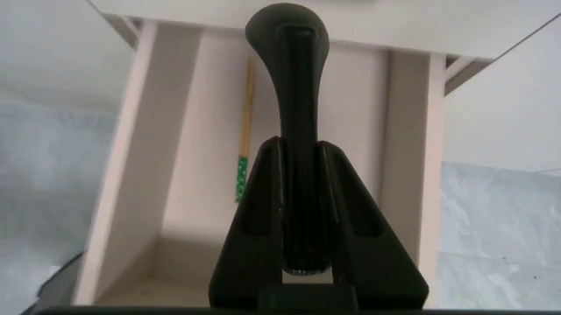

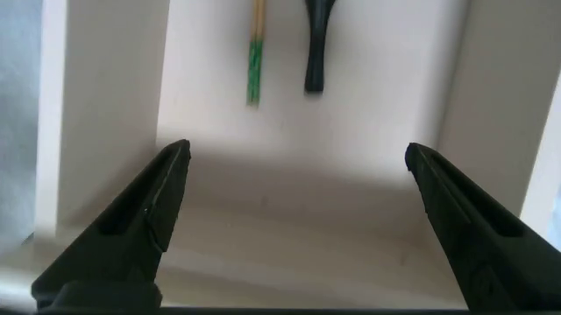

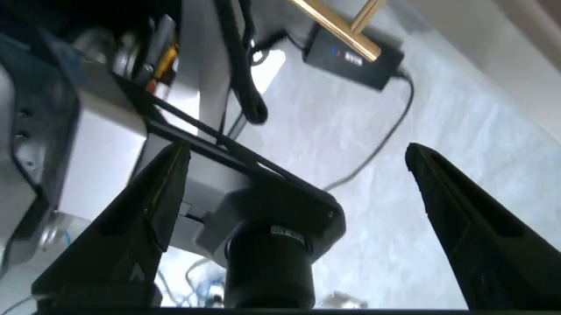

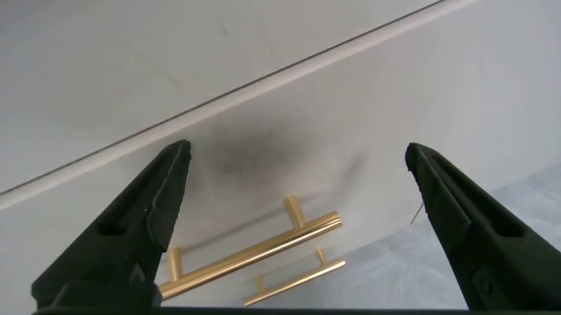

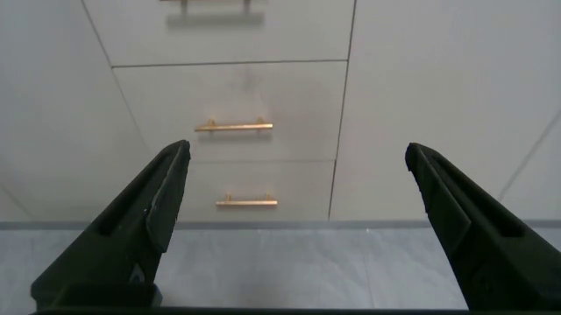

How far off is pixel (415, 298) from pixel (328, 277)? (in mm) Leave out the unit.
219

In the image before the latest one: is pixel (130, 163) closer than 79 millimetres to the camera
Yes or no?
no

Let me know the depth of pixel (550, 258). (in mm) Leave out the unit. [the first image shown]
771

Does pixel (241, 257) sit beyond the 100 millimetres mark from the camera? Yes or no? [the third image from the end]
yes

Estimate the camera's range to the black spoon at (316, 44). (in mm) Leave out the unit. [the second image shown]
315

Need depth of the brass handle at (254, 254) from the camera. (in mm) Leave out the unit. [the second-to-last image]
189

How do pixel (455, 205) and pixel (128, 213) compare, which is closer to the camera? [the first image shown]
pixel (128, 213)

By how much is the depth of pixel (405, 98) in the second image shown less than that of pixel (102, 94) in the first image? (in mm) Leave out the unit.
250

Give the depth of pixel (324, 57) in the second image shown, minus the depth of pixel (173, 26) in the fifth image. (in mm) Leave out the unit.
-136

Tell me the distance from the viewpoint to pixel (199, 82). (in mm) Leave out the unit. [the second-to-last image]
135

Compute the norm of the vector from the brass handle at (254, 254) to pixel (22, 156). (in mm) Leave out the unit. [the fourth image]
134

